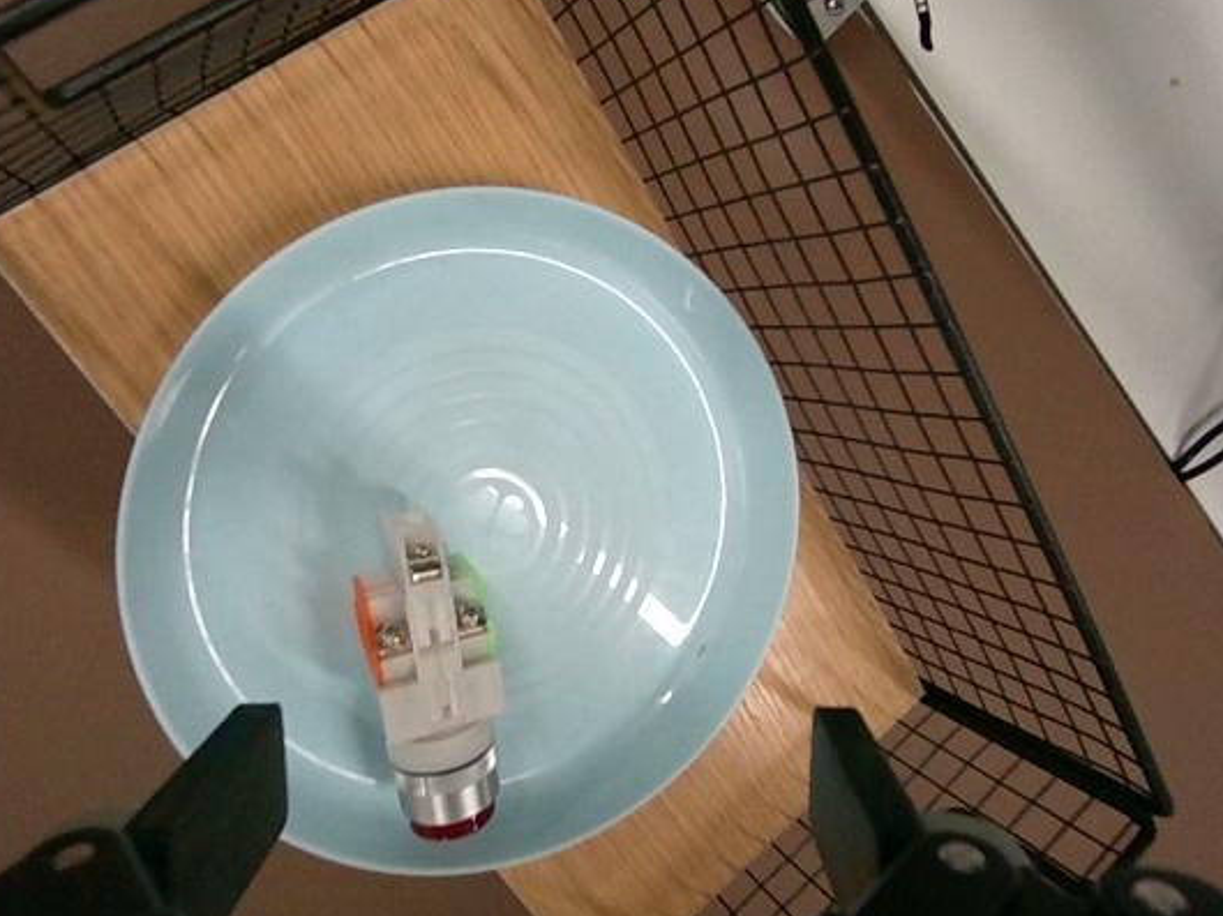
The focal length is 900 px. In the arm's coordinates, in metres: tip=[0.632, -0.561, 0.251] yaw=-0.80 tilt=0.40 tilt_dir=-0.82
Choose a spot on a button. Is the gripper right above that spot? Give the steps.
Button: pixel (432, 651)
Where the gripper would land: (471, 655)
Offset right in the image: about -0.010 m
Offset up in the image: about 0.003 m
Image right, in the arm's axes = (cos(yaw), sin(yaw)) = (cos(-0.80), sin(-0.80)) = (0.697, -0.717)
Image up, in the arm's axes = (-sin(yaw), cos(yaw)) = (0.717, 0.697)
Move = offset right * image right + offset up * image up = -0.010 * (0.697, -0.717) + 0.003 * (0.717, 0.697) = (-0.005, 0.009) m
Target = tip + move = (0.632, -0.561) + (-0.005, 0.009) = (0.627, -0.552) m
Distance to move = sqrt((-0.005)^2 + 0.009^2) = 0.010 m
Lined up (within 0.02 m)? 0.010 < 0.02, so yes
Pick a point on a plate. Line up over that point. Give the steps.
Plate: pixel (552, 386)
Where the gripper would land: (471, 655)
Offset right in the image: about 0.033 m
Offset up in the image: about 0.063 m
Image right, in the arm's axes = (cos(yaw), sin(yaw)) = (cos(-0.80), sin(-0.80)) = (0.697, -0.717)
Image up, in the arm's axes = (-sin(yaw), cos(yaw)) = (0.717, 0.697)
Move = offset right * image right + offset up * image up = 0.033 * (0.697, -0.717) + 0.063 * (0.717, 0.697) = (0.068, 0.020) m
Target = tip + move = (0.632, -0.561) + (0.068, 0.020) = (0.700, -0.541) m
Distance to move = sqrt(0.068^2 + 0.020^2) = 0.071 m
Lined up to begin with (within 0.02 m)? 0.071 >= 0.02, so no
